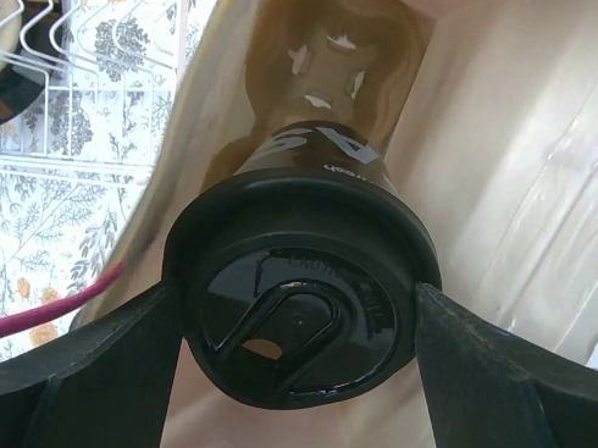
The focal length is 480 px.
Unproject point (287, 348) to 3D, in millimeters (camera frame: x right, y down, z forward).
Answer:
(-4, 39, 151)

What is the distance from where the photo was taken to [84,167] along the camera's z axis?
0.463 meters

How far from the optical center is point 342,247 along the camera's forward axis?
0.126m

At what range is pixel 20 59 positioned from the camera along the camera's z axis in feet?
1.355

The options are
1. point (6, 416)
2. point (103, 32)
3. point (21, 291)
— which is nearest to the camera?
point (6, 416)

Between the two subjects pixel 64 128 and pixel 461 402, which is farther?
pixel 64 128

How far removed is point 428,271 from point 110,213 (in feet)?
1.254

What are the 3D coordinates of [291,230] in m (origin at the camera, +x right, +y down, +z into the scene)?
(-0.002, 0.002, 0.125)

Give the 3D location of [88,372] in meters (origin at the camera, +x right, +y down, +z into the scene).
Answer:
(-0.037, 0.026, 0.083)

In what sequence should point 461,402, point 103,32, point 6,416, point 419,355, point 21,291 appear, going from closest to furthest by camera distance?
point 6,416, point 461,402, point 419,355, point 103,32, point 21,291

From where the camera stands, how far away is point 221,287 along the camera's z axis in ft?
0.447

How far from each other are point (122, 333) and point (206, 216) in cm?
4.7

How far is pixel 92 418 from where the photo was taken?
84mm

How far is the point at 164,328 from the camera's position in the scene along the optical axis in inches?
4.97

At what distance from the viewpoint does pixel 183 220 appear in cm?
14.0

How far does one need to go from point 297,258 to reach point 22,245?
1.532ft

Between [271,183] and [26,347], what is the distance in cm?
49.0

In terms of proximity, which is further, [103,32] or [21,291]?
[21,291]

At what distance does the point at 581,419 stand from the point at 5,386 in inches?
3.10

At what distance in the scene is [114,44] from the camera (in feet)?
1.449

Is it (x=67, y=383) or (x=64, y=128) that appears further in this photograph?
(x=64, y=128)

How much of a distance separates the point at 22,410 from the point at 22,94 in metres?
0.443

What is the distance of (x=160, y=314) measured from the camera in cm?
12.4
